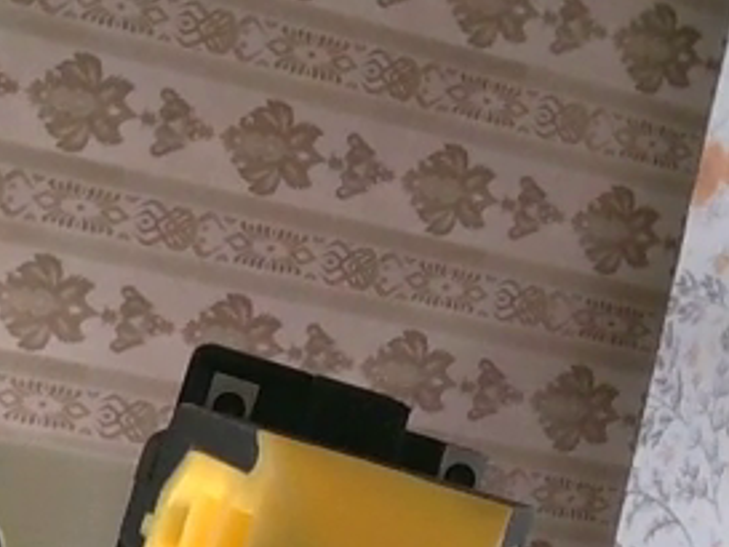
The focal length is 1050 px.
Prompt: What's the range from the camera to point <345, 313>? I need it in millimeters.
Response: 774 millimeters

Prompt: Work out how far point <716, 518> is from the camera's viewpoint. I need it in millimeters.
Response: 622 millimeters

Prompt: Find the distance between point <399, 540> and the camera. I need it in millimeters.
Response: 124 millimeters

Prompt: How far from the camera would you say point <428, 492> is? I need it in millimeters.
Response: 128 millimeters

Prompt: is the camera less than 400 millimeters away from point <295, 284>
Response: nope

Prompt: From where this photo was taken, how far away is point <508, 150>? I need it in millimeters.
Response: 795 millimeters

